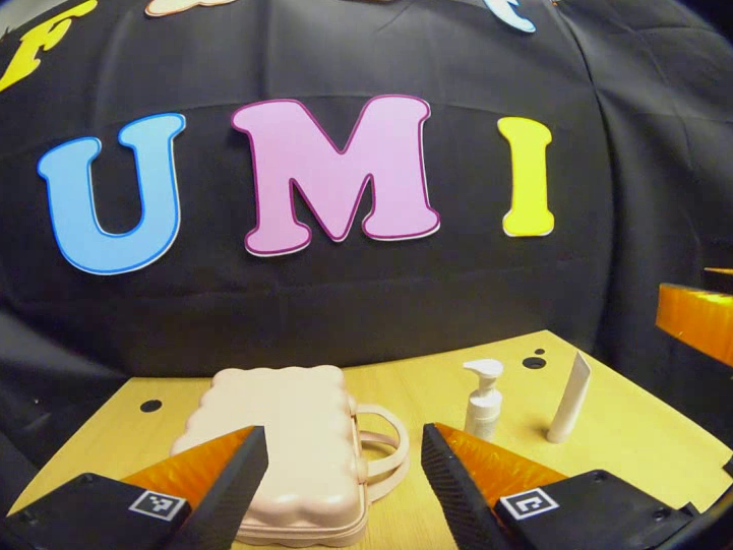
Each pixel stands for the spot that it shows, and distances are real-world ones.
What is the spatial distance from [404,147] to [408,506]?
2.116 ft

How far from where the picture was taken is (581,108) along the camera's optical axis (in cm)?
61.0

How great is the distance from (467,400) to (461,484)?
51.4cm

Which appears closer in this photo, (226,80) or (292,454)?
(292,454)

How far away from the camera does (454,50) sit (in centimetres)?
51.6

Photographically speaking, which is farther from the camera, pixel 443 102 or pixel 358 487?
pixel 443 102

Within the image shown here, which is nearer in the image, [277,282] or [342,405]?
[342,405]

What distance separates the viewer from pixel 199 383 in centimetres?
64.3

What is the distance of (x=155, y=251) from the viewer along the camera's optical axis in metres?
0.506

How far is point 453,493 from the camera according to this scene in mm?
87

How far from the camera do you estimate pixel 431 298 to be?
672mm

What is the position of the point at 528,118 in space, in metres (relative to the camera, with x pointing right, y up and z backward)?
(0.370, 0.400, -0.590)

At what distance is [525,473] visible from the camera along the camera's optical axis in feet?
0.281

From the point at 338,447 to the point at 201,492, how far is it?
0.258 meters

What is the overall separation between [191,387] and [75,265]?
1.323 ft

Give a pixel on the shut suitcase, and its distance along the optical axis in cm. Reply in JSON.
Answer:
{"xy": [289, 452], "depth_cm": 28.4}

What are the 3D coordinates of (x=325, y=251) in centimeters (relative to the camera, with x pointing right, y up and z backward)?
(-7.4, 4.9, -58.9)

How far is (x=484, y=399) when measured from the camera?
0.376 m
